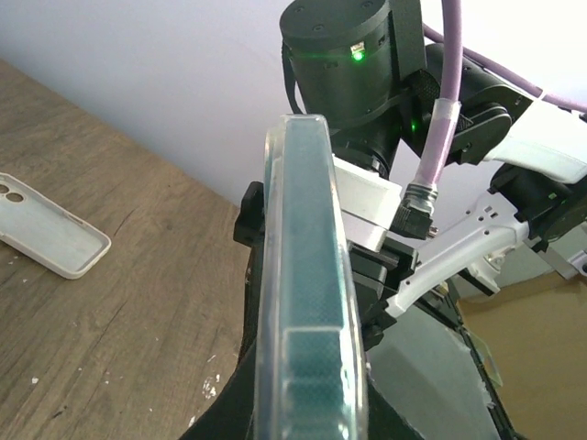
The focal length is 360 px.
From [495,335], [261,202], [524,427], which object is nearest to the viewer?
[261,202]

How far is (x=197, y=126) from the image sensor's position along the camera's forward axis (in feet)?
2.255

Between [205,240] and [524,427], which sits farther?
[524,427]

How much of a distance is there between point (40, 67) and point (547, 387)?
3.485 metres

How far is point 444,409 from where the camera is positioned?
25.90 inches

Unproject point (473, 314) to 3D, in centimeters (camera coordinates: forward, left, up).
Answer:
(349.1, -172.7, -89.8)

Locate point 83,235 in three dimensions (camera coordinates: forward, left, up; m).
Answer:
(0.434, 0.261, -0.015)

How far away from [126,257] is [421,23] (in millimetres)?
418

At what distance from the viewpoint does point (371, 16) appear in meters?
0.175

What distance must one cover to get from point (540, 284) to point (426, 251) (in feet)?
11.750

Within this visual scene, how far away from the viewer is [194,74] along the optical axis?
641 millimetres

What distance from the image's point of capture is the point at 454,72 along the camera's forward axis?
5.56 inches

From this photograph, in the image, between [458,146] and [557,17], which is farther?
[557,17]

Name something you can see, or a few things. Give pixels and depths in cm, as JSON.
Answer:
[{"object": "cased phone", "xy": [307, 275], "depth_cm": 6.2}]

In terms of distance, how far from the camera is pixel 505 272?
3390 millimetres

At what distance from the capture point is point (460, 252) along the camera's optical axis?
0.434m

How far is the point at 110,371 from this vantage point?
0.349 metres

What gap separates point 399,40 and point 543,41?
0.565 m
